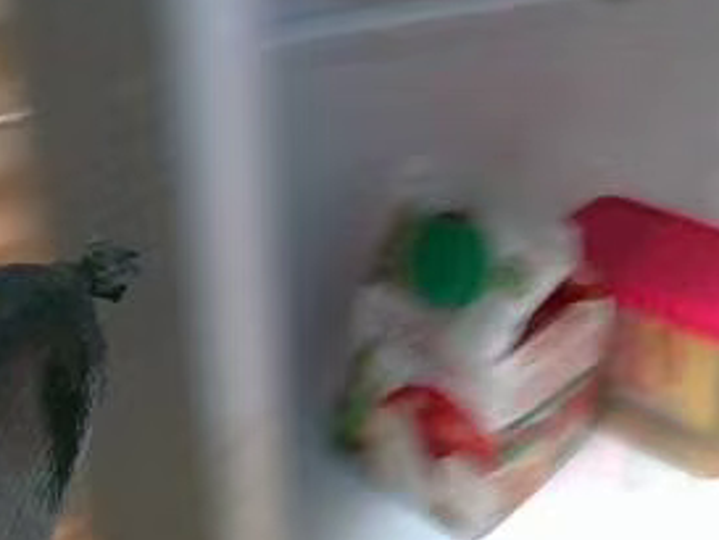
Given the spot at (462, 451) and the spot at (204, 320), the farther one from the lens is the spot at (462, 451).
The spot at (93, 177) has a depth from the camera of 17 cm.
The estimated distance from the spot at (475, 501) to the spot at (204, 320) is 21 cm.
